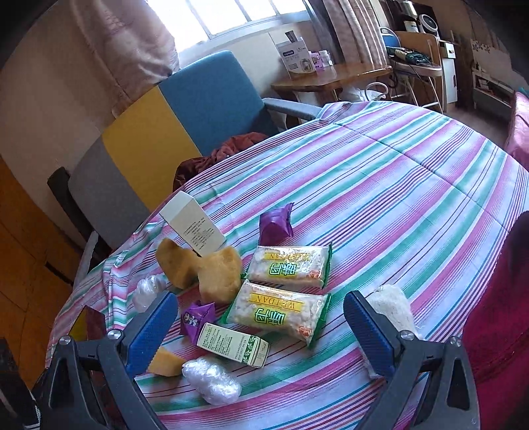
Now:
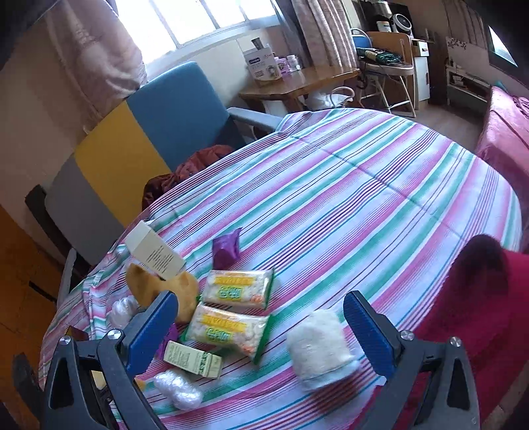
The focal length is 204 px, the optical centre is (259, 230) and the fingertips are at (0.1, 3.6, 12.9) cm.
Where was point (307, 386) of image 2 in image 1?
[368, 374]
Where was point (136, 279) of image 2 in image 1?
[168, 255]
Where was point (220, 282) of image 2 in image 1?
[270, 258]
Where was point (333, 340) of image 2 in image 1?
[405, 315]
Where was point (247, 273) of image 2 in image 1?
[301, 249]
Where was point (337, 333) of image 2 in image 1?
[407, 308]
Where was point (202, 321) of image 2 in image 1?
[249, 299]
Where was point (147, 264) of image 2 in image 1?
[184, 237]
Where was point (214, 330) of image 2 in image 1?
[264, 310]
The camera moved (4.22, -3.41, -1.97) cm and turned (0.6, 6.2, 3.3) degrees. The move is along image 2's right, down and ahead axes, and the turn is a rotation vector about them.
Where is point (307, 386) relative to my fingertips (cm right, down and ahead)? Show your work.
In image 1: (368, 374)
Lens distortion: too large to triangulate
Estimated depth ≈ 13.8 cm
Right of the camera ≈ 4.2 cm
Down from the camera ≈ 13.9 cm
Offset = (right, down, depth) − fingertips = (4.2, 13.9, 13.8) − (0.1, 3.6, 12.9) = (4.1, 10.3, 0.9) cm
Between the fingers? no
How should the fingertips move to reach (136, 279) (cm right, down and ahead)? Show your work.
In image 1: (168, 255)
Lens distortion: too large to triangulate
Estimated depth ≈ 29.1 cm
Right of the camera ≈ -20.9 cm
Down from the camera ≈ 8.2 cm
Offset = (right, down, depth) − fingertips = (-20.9, 8.2, 29.1) − (0.1, 3.6, 12.9) = (-21.0, 4.6, 16.2) cm
Between the fingers? no
